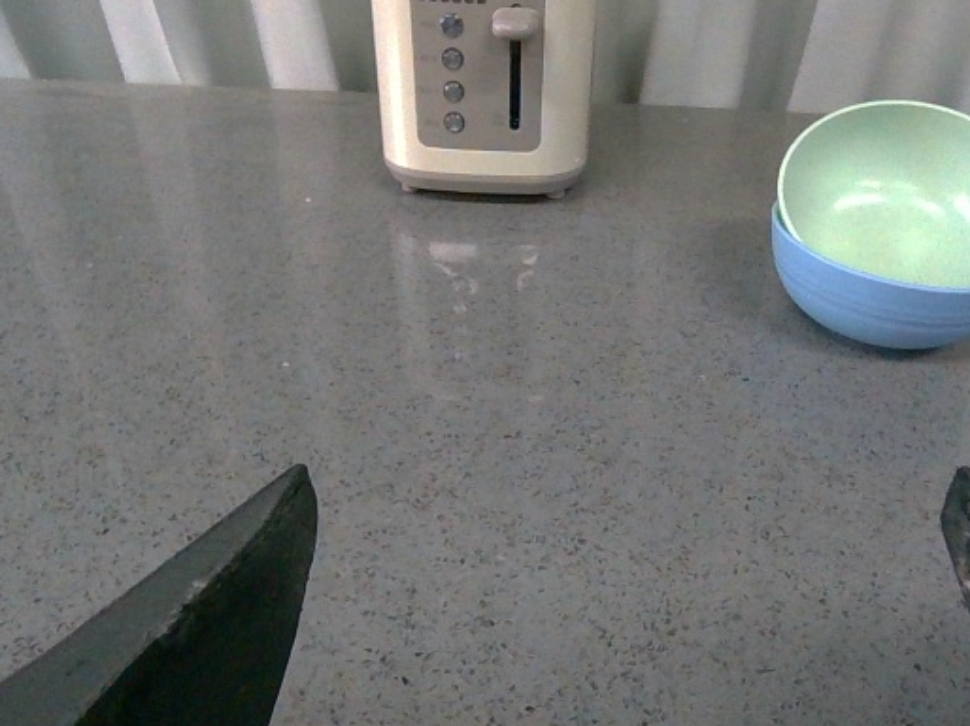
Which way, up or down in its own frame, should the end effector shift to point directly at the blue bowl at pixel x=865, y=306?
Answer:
Down
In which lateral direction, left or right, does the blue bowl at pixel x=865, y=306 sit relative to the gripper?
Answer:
Right
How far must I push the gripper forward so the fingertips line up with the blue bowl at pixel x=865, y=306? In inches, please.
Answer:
Approx. 9.7 in
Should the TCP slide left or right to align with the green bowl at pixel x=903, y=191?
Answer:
Right
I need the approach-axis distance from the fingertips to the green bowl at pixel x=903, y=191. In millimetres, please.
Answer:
Approx. 340 mm
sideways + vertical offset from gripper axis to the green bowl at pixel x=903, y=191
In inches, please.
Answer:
Right by 7.7 in, down by 3.0 in
